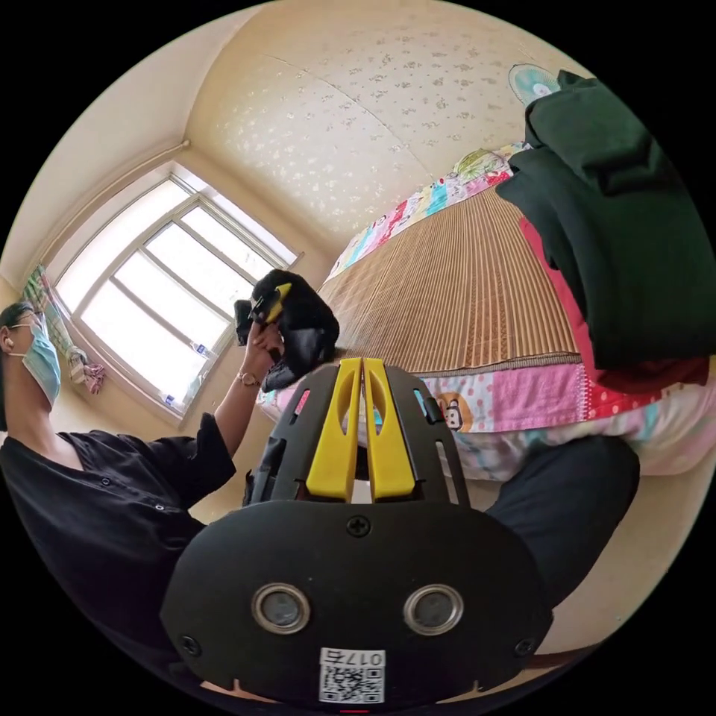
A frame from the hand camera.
> So how far is the patchwork sheet located at (514, 391) from the bamboo mat located at (447, 299), in meters?
0.236
> Estimate how far from the lens the patchwork sheet located at (514, 391) is. Report lengths in meters.
0.196
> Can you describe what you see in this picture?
A person in a face mask and dark clothes is in a bedroom beside a bed with a striped mat, colorful bedding and dark green fabric, holding a fuzzy black item near a bright window, with a black and yellow gripper in the foreground.
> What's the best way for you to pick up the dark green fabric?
Pinch a fold and lift gently
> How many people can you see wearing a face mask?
Just one
